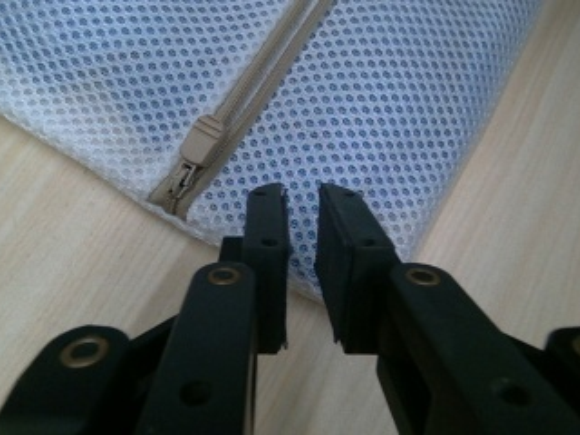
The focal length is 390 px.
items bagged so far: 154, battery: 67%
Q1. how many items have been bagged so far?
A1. 154 items

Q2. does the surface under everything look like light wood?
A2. yes, it looks like light wood

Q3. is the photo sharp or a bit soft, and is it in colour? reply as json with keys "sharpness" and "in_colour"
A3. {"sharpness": "a bit soft", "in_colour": true}

Q4. Give me the depth of the point at (401, 51). In mm, please.
A4. 153 millimeters

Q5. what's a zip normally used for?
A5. it's used to open and close things like bags or clothes.

